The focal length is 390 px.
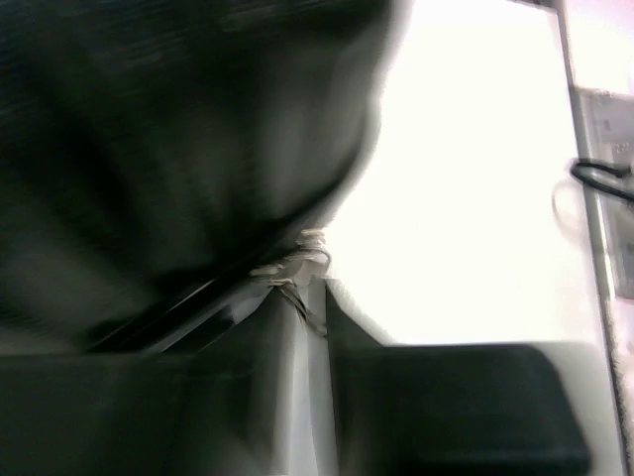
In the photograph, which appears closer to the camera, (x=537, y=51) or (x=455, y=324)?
(x=455, y=324)

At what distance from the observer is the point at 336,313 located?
0.108 m

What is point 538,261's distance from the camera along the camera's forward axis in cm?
28.2

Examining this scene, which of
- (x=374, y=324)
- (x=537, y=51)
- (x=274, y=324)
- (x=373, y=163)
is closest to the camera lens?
(x=274, y=324)

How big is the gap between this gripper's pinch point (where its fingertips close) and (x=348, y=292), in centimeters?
10.5

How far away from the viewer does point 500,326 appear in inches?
10.08

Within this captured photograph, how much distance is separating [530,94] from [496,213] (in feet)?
0.468

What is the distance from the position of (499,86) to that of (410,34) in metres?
0.097

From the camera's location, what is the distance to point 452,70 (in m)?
0.352

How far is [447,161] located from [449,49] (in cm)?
13.3

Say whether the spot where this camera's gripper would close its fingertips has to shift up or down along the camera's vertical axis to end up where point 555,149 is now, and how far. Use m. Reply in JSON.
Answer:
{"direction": "up", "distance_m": 0.095}

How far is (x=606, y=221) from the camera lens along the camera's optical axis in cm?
30.1

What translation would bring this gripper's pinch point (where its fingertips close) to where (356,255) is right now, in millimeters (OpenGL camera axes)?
(31, 7, -112)

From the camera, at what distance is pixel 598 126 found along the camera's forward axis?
0.342 metres

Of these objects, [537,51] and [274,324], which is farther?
[537,51]

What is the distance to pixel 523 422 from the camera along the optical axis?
0.099 ft

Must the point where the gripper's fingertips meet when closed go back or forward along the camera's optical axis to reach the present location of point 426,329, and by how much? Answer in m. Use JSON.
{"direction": "forward", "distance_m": 0.098}

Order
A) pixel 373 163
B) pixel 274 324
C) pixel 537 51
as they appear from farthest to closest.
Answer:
1. pixel 537 51
2. pixel 373 163
3. pixel 274 324

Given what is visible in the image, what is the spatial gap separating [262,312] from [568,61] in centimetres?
42.6

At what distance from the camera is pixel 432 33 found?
0.371m

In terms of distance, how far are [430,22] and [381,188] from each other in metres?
0.208

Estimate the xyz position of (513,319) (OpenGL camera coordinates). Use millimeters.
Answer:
(130, -55, -260)

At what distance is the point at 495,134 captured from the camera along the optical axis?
32.7 centimetres

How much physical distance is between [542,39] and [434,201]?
249mm

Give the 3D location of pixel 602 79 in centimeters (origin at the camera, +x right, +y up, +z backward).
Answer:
(27.4, 15.4, -37.3)

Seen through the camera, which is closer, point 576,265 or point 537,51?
point 576,265

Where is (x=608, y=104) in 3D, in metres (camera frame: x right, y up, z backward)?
(0.267, 0.124, -0.356)
